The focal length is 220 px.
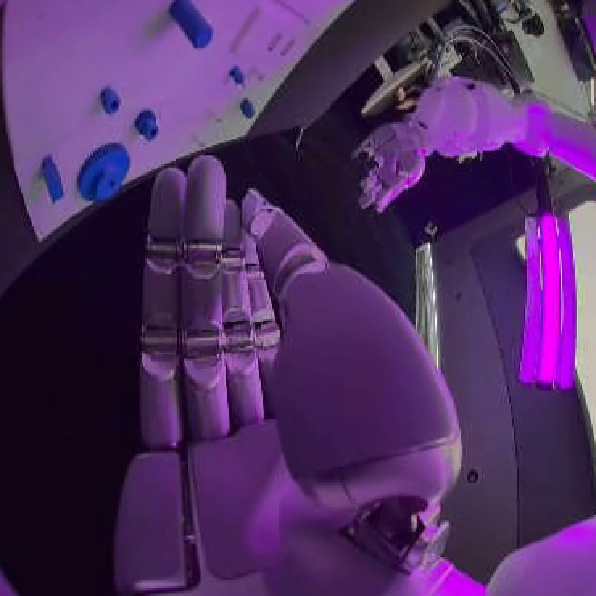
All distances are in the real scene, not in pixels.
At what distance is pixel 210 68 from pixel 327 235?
3.353 feet

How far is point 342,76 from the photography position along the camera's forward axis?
45.0 centimetres

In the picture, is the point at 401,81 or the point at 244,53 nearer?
the point at 244,53

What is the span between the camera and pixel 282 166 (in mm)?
1023

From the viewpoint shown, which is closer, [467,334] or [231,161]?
[231,161]

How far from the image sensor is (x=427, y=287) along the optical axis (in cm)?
215.1

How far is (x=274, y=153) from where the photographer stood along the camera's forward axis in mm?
1003

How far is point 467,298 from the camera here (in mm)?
1709

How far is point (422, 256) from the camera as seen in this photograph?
2.54 m

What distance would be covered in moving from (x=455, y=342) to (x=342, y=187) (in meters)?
1.43

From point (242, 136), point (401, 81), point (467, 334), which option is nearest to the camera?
point (242, 136)

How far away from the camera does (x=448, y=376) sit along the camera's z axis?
145.9cm

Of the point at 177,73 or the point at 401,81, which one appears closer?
the point at 177,73

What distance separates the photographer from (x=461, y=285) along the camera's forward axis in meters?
1.85

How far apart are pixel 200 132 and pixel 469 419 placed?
184.9 centimetres

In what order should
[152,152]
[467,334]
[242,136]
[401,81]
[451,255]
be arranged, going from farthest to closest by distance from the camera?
[451,255] > [467,334] > [401,81] > [242,136] > [152,152]

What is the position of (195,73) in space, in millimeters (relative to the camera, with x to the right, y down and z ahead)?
(-105, -182, 158)

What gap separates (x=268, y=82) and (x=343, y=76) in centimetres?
32.1

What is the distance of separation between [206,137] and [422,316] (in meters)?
2.15

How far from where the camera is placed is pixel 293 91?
0.36 m

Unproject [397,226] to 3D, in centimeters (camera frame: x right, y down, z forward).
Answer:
(118.5, -68.1, 237.3)

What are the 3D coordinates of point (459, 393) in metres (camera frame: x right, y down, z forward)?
(1.222, 0.593, 1.313)

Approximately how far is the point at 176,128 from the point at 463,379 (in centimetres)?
195.6
